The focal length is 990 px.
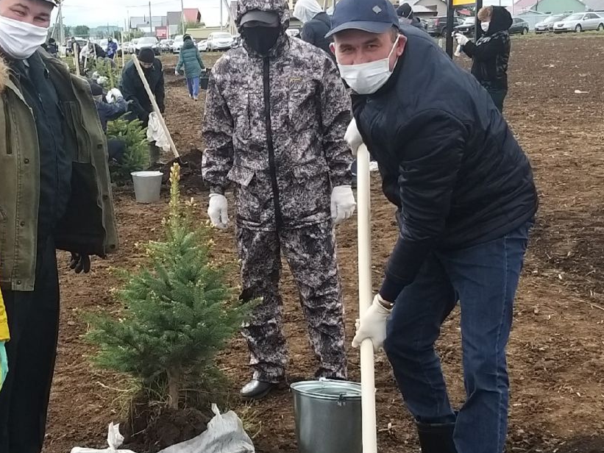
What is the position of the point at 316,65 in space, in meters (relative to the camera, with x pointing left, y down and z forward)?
(-0.06, -0.72, 4.44)

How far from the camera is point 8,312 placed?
3.22 meters

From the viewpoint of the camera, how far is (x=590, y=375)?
4.87m

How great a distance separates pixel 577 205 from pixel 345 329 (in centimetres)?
373

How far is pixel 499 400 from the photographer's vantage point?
10.4ft

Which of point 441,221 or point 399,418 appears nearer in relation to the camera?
point 441,221

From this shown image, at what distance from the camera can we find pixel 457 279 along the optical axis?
3.25m

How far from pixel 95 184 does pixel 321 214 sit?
1320 mm

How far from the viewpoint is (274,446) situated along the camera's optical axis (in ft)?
13.5

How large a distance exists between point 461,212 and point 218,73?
1.75 meters

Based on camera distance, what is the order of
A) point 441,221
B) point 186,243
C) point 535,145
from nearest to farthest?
1. point 441,221
2. point 186,243
3. point 535,145

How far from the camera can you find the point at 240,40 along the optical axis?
15.1ft

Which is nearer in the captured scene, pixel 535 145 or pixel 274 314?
pixel 274 314

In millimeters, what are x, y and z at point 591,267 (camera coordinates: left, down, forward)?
(-1914, 270, 6750)

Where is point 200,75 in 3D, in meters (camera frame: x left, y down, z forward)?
(2.06, -3.06, 19.89)

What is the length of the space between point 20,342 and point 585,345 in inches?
125

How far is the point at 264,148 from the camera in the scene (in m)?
4.43

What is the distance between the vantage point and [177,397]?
4021mm

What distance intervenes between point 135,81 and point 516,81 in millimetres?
12352

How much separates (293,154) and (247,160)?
8.8 inches

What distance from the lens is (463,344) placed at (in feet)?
10.2

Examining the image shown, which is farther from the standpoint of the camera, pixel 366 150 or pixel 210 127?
pixel 210 127

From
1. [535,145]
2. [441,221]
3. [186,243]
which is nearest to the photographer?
[441,221]
